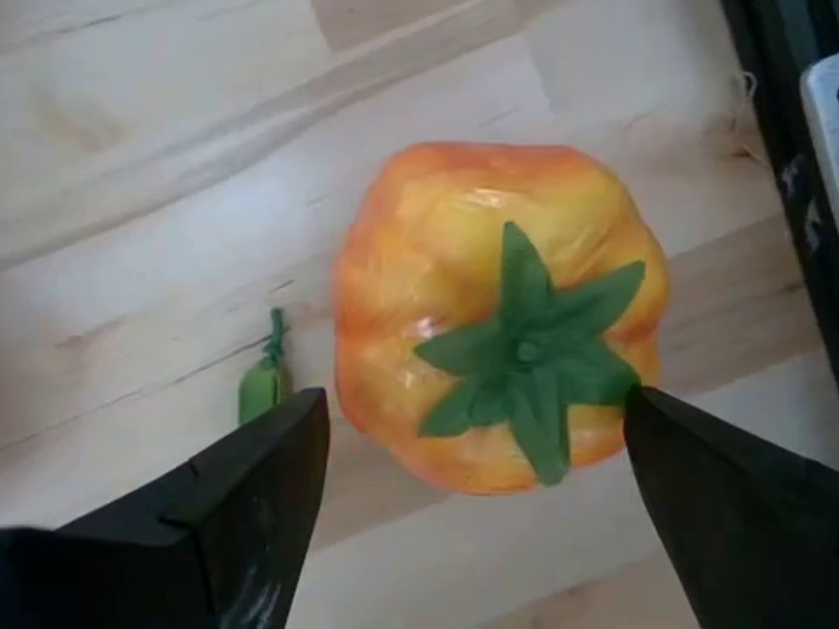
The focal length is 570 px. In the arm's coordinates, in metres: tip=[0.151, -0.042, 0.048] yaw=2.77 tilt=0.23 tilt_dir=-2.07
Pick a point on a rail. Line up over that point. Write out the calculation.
Rail: pixel (838, 280)
Where the gripper would land: (481, 414)
Gap right in the picture ≈ 0.103 m
Gap up in the picture ≈ 0.023 m
Picture right, in the arm's axes = (cos(yaw), sin(yaw)) = (cos(2.77), sin(2.77)) = (-0.932, 0.363)
Picture up, in the arm's axes = (-sin(yaw), cos(yaw)) = (-0.363, -0.932)
Move = gap right × picture right + gap up × picture up = 0.103 × (-0.932, 0.363) + 0.023 × (-0.363, -0.932) = (-0.104, 0.016) m
Target = tip + move = (0.151, -0.042) + (-0.104, 0.016) = (0.047, -0.026) m
Distance to move = √((-0.104)² + 0.016²) = 0.105 m
Lined up already (within 0.02 m)? 0.105 ≥ 0.02, so no
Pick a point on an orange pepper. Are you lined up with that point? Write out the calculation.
Orange pepper: pixel (497, 341)
Where the gripper would land: (481, 414)
Gap right in the picture ≈ 0.002 m
Gap up in the picture ≈ 0.015 m
Picture right, in the arm's axes = (cos(yaw), sin(yaw)) = (cos(2.77), sin(2.77)) = (-0.932, 0.363)
Picture up, in the arm's axes = (-sin(yaw), cos(yaw)) = (-0.363, -0.932)
Move = gap right × picture right + gap up × picture up = 0.002 × (-0.932, 0.363) + 0.015 × (-0.363, -0.932) = (-0.007, -0.013) m
Target = tip + move = (0.151, -0.042) + (-0.007, -0.013) = (0.144, -0.055) m
Distance to move = √((-0.007)² + (-0.013)²) = 0.015 m
Lined up (within 0.02 m)? 0.015 < 0.02, so yes
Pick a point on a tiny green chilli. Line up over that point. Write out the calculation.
Tiny green chilli: pixel (263, 385)
Where the gripper would land: (481, 414)
Gap right in the picture ≈ -0.056 m
Gap up in the picture ≈ -0.008 m (measured parallel to the ground, though from here the point appears above the landing spot)
Picture right, in the arm's axes = (cos(yaw), sin(yaw)) = (cos(2.77), sin(2.77)) = (-0.932, 0.363)
Picture up, in the arm's axes = (-sin(yaw), cos(yaw)) = (-0.363, -0.932)
Move = gap right × picture right + gap up × picture up = -0.056 × (-0.932, 0.363) + (-0.008) × (-0.363, -0.932) = (0.055, -0.013) m
Target = tip + move = (0.151, -0.042) + (0.055, -0.013) = (0.206, -0.055) m
Distance to move = √(0.055² + (-0.013)²) = 0.057 m
Lined up already (within 0.02 m)? 0.057 ≥ 0.02, so no
